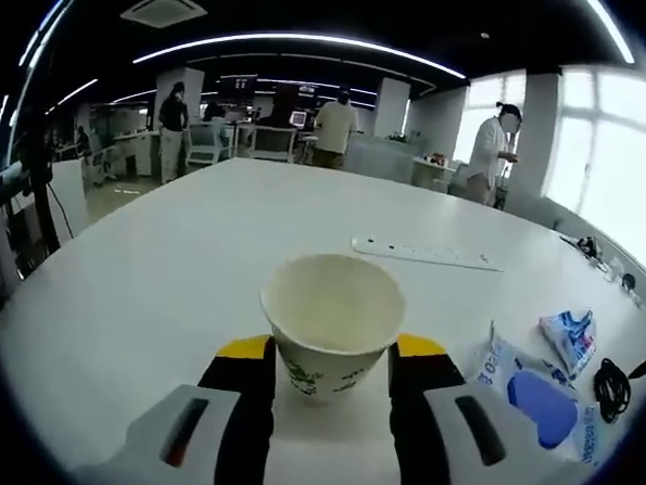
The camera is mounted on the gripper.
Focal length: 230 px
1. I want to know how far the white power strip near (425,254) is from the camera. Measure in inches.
Approximately 13.4 in
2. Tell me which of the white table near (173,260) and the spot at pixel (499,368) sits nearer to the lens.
The spot at pixel (499,368)
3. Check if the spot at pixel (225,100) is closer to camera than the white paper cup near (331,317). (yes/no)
No
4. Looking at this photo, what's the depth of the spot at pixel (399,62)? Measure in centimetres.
Approximately 365.9 cm
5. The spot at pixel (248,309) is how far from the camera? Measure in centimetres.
Approximately 19.4 cm
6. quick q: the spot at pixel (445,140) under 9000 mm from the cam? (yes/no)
Yes
